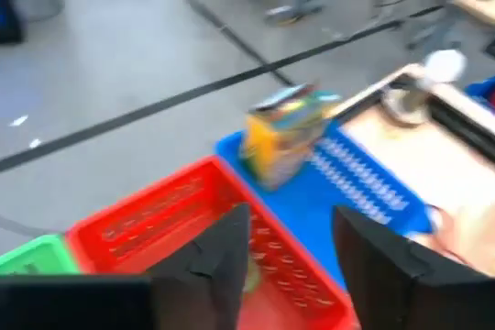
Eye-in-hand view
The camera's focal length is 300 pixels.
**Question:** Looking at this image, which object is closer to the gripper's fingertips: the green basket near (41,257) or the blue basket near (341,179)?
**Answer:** the green basket

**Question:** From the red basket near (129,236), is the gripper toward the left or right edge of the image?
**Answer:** right

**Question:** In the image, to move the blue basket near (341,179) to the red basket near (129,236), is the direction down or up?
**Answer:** down

